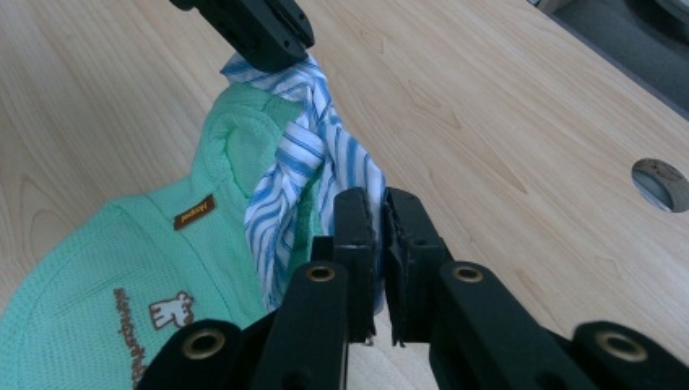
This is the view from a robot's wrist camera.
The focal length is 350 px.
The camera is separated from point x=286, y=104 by 6.3 inches.
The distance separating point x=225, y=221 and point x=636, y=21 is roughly 65.8 inches.
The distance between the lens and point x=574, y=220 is 10.2 inches.
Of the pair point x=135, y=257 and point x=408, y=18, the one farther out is point x=408, y=18.
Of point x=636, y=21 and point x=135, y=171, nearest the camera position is point x=135, y=171.
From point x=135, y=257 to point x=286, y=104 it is 5.6 inches.
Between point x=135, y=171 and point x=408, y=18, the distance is 10.9 inches.
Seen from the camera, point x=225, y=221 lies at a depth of 8.9 inches.
